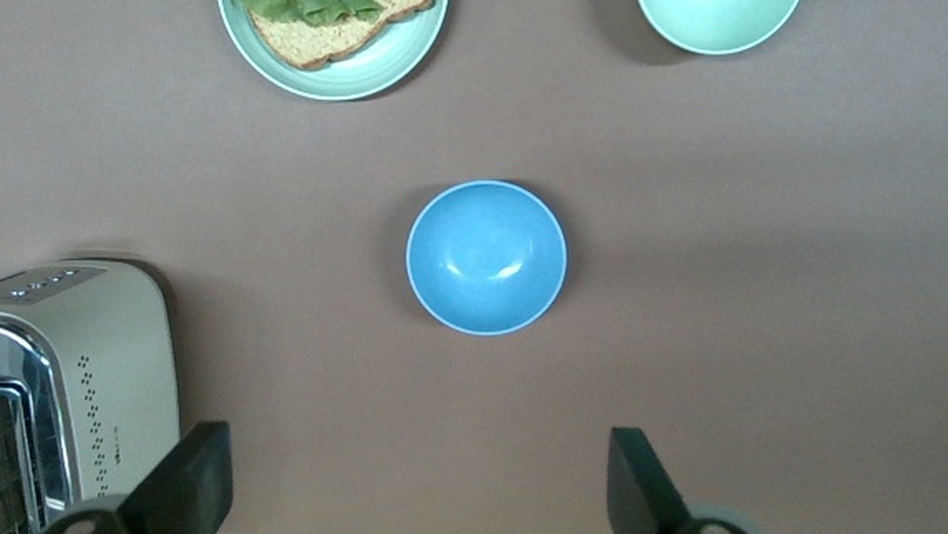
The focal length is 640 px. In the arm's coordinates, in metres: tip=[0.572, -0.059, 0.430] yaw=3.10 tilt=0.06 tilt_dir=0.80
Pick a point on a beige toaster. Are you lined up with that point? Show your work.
Beige toaster: pixel (42, 385)
Going straight down, the gripper lands at: (467, 226)
Offset right in the image ≈ -0.297 m
Offset up in the image ≈ -0.084 m
Image right, in the arm's axes = (cos(yaw), sin(yaw)) = (cos(3.10), sin(3.10)) = (-0.999, 0.042)
Image up, in the arm's axes = (-sin(yaw), cos(yaw)) = (-0.042, -0.999)
Move = offset right * image right + offset up * image up = -0.297 * (-0.999, 0.042) + (-0.084) * (-0.042, -0.999) = (0.300, 0.071) m
Target = tip + move = (0.572, -0.059) + (0.300, 0.071) = (0.872, 0.012) m
Length of the move = sqrt(0.300^2 + 0.071^2) = 0.308 m
Lined up (within 0.02 m)? 0.308 >= 0.02, so no
